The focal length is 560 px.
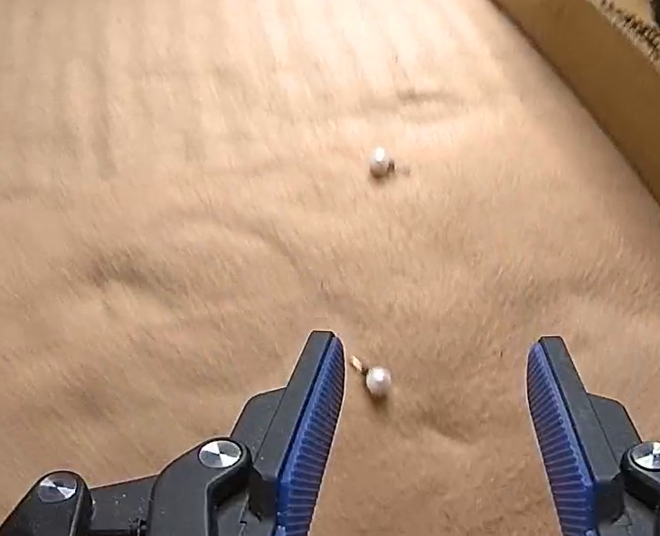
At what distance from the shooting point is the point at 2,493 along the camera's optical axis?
0.546 feet

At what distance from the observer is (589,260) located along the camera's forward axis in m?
0.232

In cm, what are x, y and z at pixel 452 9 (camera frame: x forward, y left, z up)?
(30.3, -7.0, 15.5)

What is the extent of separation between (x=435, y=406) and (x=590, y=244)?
108mm

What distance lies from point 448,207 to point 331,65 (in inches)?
3.86

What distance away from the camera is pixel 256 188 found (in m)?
0.233

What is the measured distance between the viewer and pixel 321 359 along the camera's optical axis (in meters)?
0.114

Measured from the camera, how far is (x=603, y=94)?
0.834ft

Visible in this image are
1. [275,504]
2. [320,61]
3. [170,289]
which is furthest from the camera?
[320,61]

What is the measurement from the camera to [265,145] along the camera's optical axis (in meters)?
0.243

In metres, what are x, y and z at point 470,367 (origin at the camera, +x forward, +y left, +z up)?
(0.206, -0.052, -0.039)

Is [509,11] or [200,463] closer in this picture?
[200,463]

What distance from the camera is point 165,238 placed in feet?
0.715

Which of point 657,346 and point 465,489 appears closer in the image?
point 465,489

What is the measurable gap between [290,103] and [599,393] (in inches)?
7.45

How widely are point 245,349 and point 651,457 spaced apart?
0.151 m

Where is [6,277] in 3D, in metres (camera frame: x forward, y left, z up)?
(0.202, 0.134, -0.008)

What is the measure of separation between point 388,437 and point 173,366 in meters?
0.080

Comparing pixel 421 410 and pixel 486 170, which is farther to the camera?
pixel 486 170

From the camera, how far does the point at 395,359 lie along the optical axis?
205 millimetres

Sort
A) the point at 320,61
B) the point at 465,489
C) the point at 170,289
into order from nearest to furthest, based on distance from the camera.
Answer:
the point at 465,489
the point at 170,289
the point at 320,61

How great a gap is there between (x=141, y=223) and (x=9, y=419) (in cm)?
9.6

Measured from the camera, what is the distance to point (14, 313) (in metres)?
0.196
